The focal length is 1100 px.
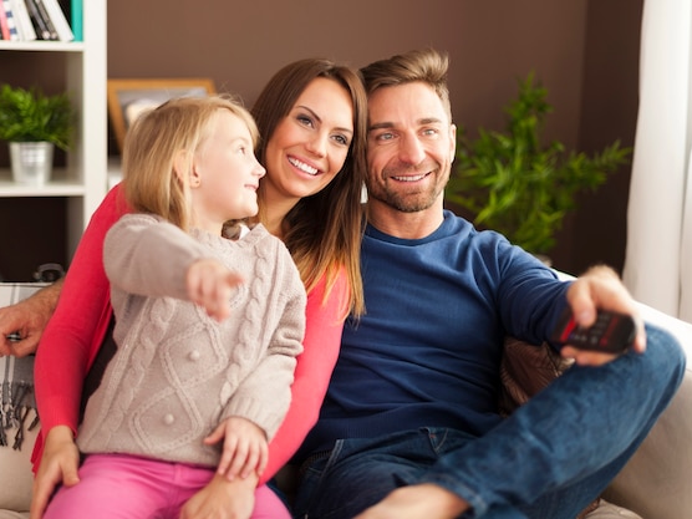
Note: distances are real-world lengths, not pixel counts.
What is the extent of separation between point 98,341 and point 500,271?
709 millimetres

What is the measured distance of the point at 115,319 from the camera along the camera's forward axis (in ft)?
5.61

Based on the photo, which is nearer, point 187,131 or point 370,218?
point 187,131

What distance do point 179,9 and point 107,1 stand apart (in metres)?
0.22

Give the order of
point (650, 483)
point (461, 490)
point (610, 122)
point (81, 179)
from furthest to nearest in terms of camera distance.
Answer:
point (610, 122) > point (81, 179) > point (650, 483) > point (461, 490)

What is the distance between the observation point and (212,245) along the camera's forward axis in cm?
157

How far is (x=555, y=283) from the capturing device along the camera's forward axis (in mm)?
1766

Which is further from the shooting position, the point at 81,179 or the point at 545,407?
the point at 81,179

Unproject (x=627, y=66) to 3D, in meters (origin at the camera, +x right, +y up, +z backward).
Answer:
(0.91, 0.62, -3.54)

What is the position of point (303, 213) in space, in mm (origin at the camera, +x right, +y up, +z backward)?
(-76, 82, -1952)

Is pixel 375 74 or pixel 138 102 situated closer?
pixel 375 74

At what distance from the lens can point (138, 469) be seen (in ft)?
4.84

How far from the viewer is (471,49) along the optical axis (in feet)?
12.0

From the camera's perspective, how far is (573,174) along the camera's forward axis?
338cm

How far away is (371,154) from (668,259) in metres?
1.33

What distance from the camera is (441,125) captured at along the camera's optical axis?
80.4 inches

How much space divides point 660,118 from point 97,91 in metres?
1.54

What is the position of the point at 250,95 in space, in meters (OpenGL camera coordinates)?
(-0.30, 0.52, -3.47)

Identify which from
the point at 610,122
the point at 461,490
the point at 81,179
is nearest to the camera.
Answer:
the point at 461,490

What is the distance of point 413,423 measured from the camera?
5.88 ft

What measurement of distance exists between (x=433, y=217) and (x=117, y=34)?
5.45ft

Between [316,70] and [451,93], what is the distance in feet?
6.11

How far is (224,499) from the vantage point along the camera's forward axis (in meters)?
1.45
